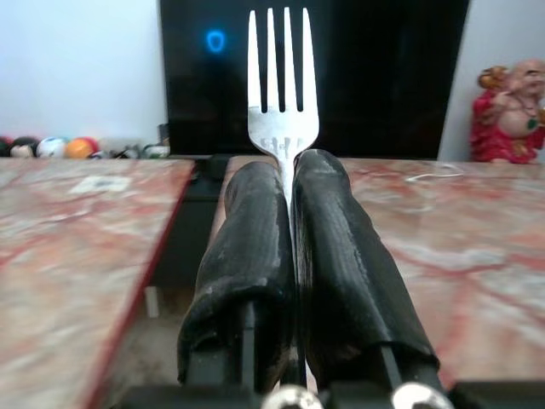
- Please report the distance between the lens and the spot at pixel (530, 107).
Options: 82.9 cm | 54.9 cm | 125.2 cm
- 125.2 cm
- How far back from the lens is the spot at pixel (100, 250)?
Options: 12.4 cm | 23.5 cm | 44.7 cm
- 44.7 cm
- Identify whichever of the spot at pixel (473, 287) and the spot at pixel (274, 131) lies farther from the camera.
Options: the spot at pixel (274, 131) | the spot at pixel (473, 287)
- the spot at pixel (473, 287)
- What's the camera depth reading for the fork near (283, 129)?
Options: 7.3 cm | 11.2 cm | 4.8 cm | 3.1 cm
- 11.2 cm
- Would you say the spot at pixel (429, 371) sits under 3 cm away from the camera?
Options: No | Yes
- No
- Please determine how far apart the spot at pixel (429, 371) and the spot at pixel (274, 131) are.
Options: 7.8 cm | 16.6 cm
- 7.8 cm
